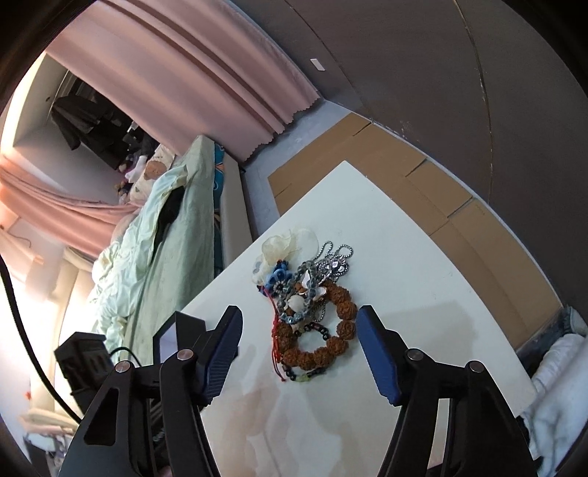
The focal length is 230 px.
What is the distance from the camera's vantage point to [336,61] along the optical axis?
70.9 centimetres

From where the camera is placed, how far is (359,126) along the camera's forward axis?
1026mm

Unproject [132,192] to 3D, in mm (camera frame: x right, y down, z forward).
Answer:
(-1412, -513, 1508)

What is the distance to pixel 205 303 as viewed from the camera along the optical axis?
0.373 meters

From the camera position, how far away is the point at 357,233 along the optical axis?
0.793 feet

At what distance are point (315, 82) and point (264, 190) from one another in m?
0.856

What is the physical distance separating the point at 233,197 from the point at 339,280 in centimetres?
96.1

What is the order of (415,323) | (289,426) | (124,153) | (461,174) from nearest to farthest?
1. (415,323)
2. (289,426)
3. (461,174)
4. (124,153)

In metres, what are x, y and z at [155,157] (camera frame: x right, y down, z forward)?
(-1.099, -0.731, 1.389)

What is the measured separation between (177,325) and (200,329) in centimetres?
4.5

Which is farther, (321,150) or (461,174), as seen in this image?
(321,150)

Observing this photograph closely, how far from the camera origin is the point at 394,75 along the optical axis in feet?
1.580

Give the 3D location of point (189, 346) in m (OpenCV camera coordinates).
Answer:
(-0.159, 0.139, 0.288)

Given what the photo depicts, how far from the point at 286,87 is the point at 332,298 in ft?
4.987

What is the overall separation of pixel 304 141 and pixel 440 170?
34.61 inches

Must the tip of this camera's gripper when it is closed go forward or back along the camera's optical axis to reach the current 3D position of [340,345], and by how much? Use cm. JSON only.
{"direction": "forward", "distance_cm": 5.6}

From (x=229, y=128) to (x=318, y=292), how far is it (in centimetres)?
151.6

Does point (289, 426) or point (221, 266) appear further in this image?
point (221, 266)

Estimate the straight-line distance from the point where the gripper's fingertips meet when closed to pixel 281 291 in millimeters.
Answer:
127

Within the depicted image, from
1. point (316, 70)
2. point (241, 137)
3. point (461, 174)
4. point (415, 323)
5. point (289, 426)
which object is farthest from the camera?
point (241, 137)

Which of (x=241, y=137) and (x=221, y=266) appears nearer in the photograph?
(x=221, y=266)

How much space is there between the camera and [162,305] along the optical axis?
1.649 ft

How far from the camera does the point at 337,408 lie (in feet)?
0.564

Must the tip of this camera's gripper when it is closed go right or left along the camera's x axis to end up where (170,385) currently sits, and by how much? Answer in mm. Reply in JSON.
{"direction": "left", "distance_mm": 42}

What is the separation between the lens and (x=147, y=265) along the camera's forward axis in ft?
2.329

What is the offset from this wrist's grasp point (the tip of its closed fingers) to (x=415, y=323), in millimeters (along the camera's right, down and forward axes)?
(97, 23, 36)

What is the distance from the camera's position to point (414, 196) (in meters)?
0.684
